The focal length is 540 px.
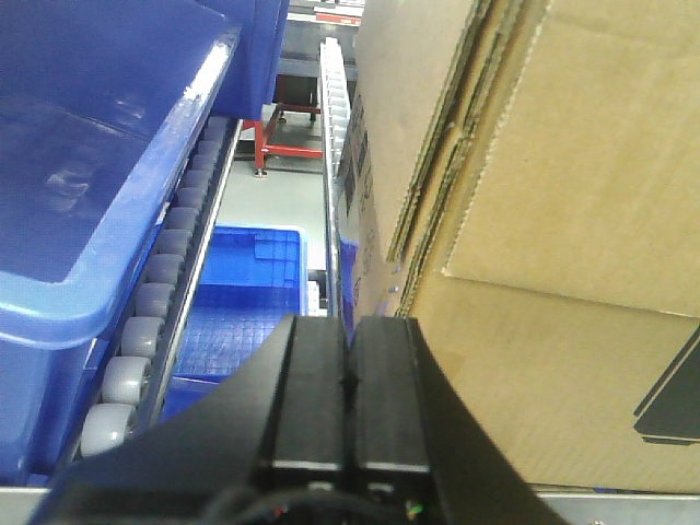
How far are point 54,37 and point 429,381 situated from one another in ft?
1.988

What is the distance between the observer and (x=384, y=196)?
0.272m

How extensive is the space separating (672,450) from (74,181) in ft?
1.645

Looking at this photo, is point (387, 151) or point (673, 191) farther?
point (387, 151)

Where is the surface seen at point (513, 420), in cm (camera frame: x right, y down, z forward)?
(9.0, 9.4, 27.8)

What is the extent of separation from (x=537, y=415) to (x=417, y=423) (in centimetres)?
22.7

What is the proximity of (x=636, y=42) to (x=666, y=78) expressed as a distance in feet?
0.059

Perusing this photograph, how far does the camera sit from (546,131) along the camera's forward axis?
17.7 centimetres

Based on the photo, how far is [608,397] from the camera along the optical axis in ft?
0.887

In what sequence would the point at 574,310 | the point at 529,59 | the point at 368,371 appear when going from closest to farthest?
the point at 368,371 < the point at 529,59 < the point at 574,310

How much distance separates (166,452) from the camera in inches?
2.57

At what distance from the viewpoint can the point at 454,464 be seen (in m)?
0.070

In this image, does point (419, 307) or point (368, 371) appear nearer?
point (368, 371)

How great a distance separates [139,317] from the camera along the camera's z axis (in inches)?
14.99

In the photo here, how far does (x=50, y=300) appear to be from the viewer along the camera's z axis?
0.184 metres

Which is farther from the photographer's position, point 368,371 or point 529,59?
point 529,59

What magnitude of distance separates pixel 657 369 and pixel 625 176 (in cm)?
12.1

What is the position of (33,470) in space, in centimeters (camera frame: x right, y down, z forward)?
(-15.4, 11.8, 27.5)

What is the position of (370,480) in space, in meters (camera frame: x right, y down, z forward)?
(0.004, 0.032, 0.071)

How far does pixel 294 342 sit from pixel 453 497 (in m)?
0.047

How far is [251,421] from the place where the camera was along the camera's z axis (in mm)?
75

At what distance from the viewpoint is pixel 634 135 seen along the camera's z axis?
17.9 centimetres

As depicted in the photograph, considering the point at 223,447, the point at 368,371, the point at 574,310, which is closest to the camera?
the point at 223,447
